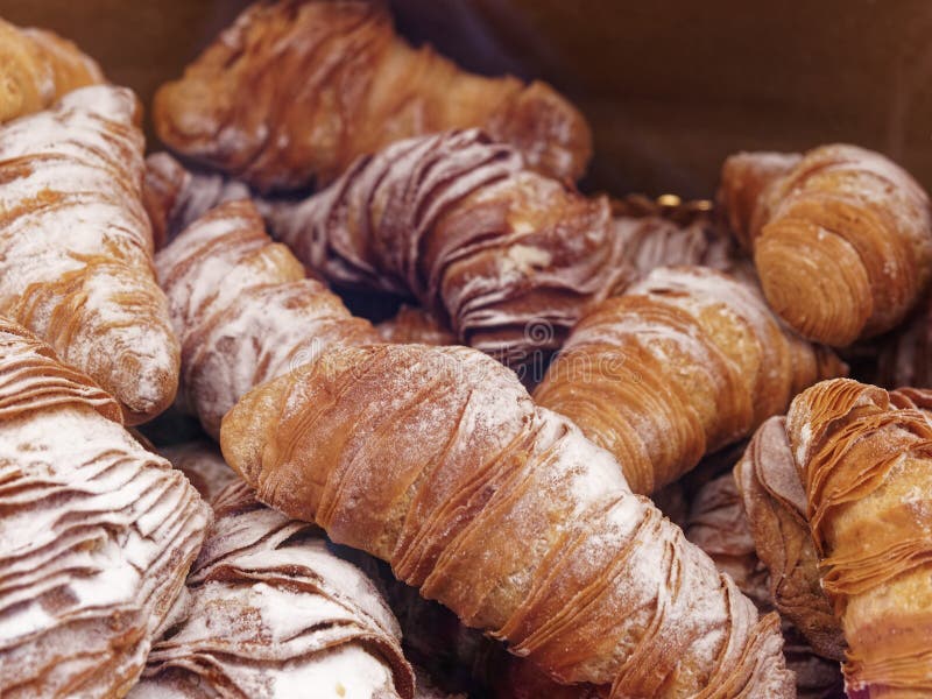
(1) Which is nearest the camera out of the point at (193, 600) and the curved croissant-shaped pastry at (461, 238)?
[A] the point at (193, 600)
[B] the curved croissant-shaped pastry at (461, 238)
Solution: [A] the point at (193, 600)
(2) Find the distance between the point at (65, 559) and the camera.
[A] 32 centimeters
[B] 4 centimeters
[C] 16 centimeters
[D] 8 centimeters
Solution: [A] 32 centimeters
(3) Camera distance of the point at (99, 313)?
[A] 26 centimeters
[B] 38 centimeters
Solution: [B] 38 centimeters
